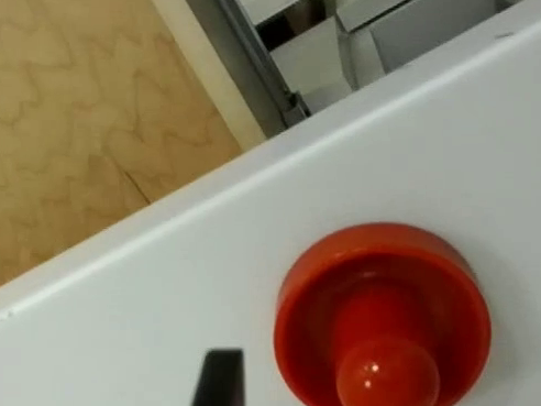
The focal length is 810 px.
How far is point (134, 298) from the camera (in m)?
0.28
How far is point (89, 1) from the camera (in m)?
0.40
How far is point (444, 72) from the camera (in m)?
0.25
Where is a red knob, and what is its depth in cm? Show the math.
Pixel: (383, 331)
Endpoints: (275, 326), (489, 326)
Size in pixels = 489 - 275 = 214 px
True size ≈ 7.3 cm
Distance = focal length × true size / size in pixels = 810 × 7.3 / 214 = 27.6 cm
